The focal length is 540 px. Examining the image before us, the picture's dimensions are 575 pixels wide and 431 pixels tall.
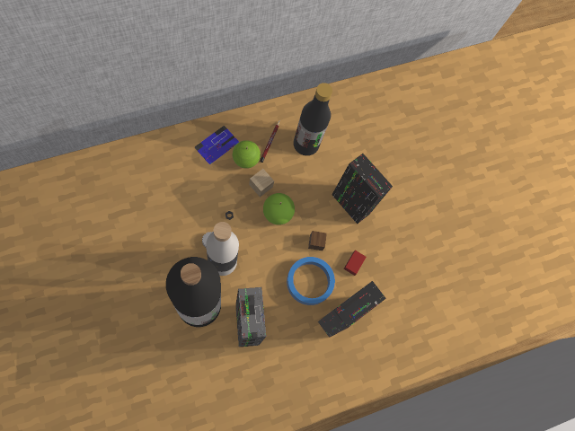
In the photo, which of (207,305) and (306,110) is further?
(306,110)

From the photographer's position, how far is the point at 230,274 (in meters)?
1.12

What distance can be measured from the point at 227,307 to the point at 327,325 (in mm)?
205

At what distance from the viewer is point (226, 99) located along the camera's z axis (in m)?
1.61

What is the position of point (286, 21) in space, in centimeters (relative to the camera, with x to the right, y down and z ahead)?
(-0.4, -48.3, 135.6)

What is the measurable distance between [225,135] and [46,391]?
633 millimetres

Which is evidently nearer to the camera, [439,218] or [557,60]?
[439,218]

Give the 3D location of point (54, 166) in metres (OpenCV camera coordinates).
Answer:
(-0.496, -0.104, 1.147)

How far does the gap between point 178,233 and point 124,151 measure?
22.1 centimetres

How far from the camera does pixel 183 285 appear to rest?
82.0 cm

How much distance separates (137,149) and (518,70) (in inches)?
37.11

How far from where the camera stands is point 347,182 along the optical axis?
1095 mm

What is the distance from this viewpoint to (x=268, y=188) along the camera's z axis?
1.17 m

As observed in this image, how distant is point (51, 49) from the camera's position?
1.15 m

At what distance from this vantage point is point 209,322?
1.06 metres

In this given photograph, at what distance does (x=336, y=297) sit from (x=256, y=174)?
30.8cm

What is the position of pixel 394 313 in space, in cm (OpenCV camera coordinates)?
(22.3, 20.4, 113.3)

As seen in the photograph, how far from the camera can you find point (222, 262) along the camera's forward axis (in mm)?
1002

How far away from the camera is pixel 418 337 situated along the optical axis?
3.686 ft

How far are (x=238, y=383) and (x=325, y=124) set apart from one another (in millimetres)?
540

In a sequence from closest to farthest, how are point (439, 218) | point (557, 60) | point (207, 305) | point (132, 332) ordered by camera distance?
1. point (207, 305)
2. point (132, 332)
3. point (439, 218)
4. point (557, 60)

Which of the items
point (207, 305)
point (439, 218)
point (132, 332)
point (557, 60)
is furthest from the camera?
point (557, 60)
